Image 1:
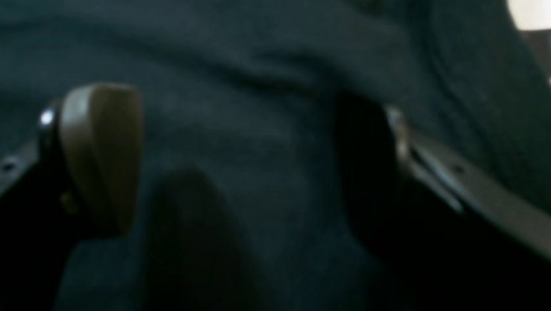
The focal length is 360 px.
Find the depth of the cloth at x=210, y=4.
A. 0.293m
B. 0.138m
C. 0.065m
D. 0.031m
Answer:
B
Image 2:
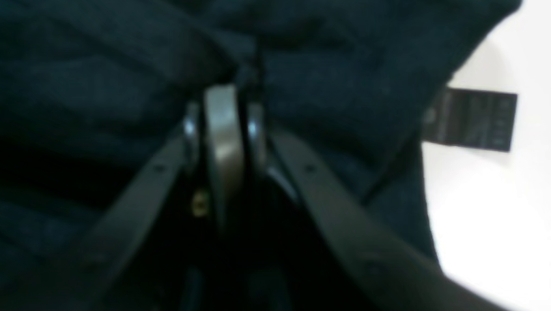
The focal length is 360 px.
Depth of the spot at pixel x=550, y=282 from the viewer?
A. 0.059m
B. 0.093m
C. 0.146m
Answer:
C
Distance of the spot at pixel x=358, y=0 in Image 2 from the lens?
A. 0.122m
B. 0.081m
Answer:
A
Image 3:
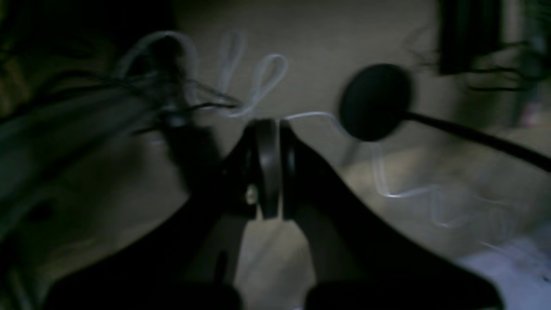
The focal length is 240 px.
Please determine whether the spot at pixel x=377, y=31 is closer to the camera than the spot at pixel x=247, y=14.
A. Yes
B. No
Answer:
B
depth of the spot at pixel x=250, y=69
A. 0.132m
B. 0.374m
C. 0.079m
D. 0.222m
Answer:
D
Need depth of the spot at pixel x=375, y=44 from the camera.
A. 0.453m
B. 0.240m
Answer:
B
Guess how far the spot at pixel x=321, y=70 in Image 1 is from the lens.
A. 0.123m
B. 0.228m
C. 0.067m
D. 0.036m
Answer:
A
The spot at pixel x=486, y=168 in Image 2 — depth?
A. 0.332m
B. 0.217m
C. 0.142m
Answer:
C
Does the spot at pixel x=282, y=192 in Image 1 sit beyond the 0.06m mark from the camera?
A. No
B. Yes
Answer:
B
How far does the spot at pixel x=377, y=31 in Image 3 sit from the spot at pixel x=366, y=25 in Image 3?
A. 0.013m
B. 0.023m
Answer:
A
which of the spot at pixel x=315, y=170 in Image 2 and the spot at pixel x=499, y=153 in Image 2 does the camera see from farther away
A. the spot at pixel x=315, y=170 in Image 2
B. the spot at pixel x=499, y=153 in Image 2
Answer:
B
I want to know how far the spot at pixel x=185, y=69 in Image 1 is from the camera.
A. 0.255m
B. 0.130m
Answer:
B
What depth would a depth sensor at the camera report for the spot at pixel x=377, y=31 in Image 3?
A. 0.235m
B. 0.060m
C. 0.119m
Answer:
A
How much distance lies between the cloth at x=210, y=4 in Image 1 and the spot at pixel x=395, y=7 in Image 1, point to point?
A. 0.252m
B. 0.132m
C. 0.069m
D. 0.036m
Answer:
C
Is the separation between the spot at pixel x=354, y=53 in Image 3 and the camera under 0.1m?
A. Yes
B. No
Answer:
B
